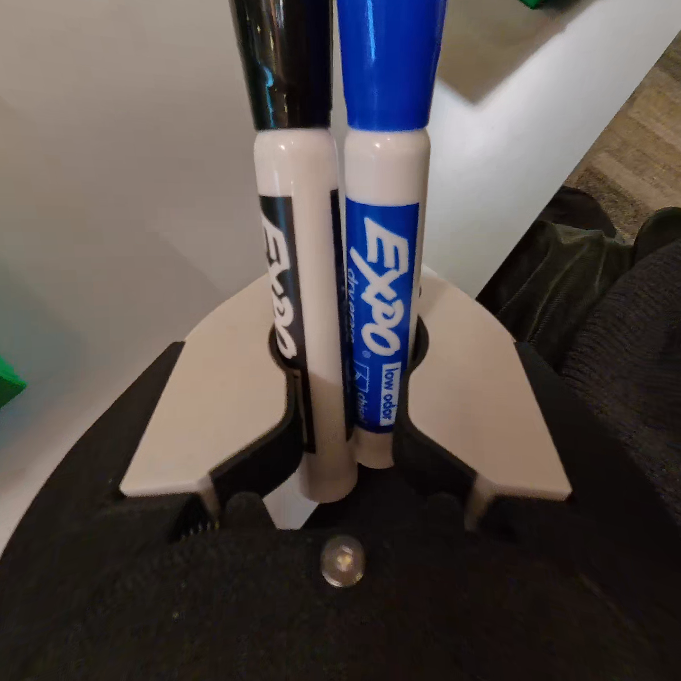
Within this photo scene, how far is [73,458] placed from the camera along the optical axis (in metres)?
0.071

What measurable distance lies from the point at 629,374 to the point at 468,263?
10.7 cm

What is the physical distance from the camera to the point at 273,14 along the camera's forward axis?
5.7cm

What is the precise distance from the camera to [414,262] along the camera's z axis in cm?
8.0

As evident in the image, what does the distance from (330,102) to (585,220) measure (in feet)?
3.644

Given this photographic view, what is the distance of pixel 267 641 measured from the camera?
0.047 m

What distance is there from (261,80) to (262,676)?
0.083m

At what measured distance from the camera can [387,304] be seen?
8.4cm

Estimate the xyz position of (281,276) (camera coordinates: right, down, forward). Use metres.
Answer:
(-0.012, -0.014, 0.081)

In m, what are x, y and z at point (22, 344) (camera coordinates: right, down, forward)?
(-0.146, 0.000, 0.181)

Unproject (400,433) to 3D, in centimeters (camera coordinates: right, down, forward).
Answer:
(1.2, 1.7, 7.7)

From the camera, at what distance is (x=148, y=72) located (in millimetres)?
229

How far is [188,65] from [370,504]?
285mm

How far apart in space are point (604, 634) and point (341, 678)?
30 mm

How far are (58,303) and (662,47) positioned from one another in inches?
20.05

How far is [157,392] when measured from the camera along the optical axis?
8.2 cm

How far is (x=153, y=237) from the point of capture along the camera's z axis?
20.2 centimetres

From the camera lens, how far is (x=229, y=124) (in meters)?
0.227
